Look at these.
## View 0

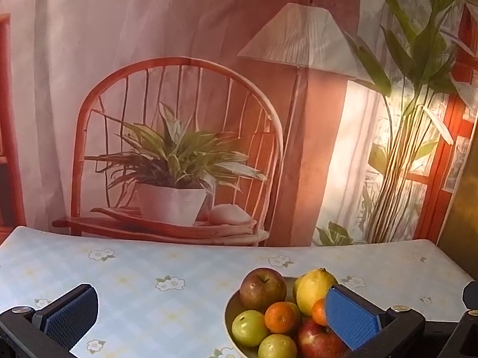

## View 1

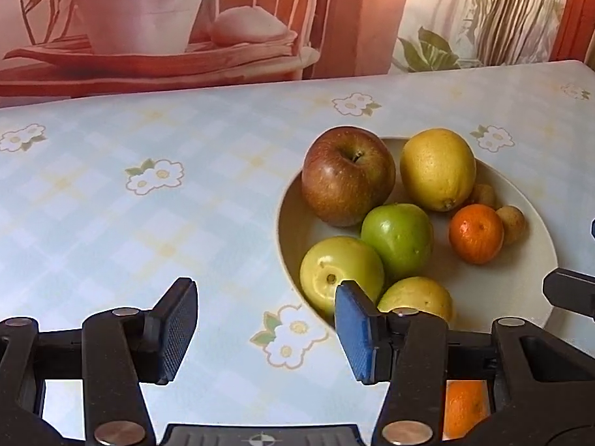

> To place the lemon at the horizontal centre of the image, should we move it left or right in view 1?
left
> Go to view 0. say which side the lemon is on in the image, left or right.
right
